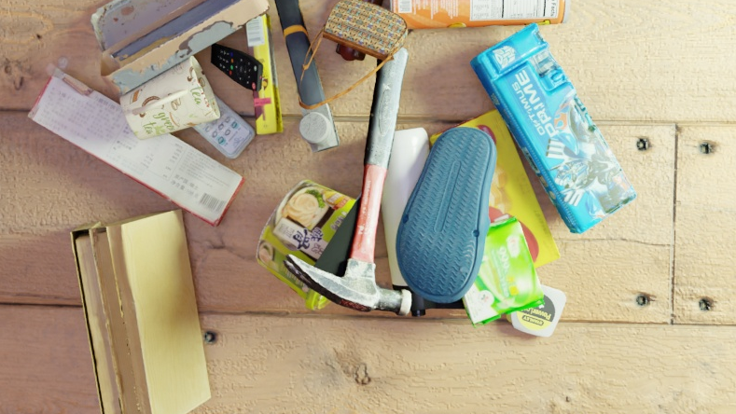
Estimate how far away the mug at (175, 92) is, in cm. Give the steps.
Endpoints: (128, 125), (209, 83)
Real size ≈ 10.7 cm
Apparent size = sqrt((209 - 128)^2 + (125 - 83)^2) = 91 px
Focal length ≈ 860 px
Distance = focal length * real size / apparent size = 860 * 10.7 / 91 = 101.1 cm
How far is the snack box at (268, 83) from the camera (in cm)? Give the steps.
Endpoints: (256, 17), (270, 134)
Real size ≈ 14.5 cm
Apparent size = sqrt((270 - 256)^2 + (134 - 17)^2) = 118 px
Distance = focal length * real size / apparent size = 860 * 14.5 / 118 = 105.7 cm
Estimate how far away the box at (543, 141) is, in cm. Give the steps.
Endpoints: (500, 40), (605, 216)
Real size ≈ 24.8 cm
Apparent size = sqrt((605 - 500)^2 + (216 - 40)^2) = 205 px
Distance = focal length * real size / apparent size = 860 * 24.8 / 205 = 104.0 cm
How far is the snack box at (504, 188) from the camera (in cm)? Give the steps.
Endpoints: (476, 117), (537, 266)
Real size ≈ 19.8 cm
Apparent size = sqrt((537 - 476)^2 + (266 - 117)^2) = 161 px
Distance = focal length * real size / apparent size = 860 * 19.8 / 161 = 105.8 cm
